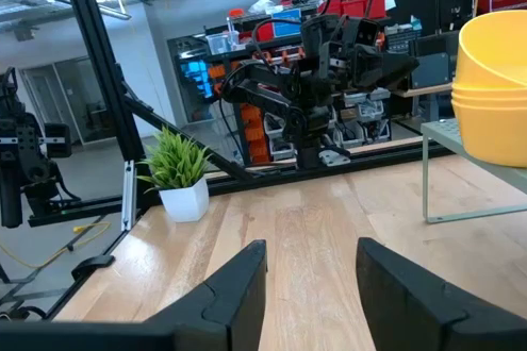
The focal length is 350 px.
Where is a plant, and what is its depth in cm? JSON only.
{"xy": [175, 160], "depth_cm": 58.0}
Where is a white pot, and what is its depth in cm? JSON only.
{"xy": [184, 201], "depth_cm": 60.6}
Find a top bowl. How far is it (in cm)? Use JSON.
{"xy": [525, 48], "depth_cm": 27.8}
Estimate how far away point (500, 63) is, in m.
0.29
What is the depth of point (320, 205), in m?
0.59
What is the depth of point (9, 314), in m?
0.37
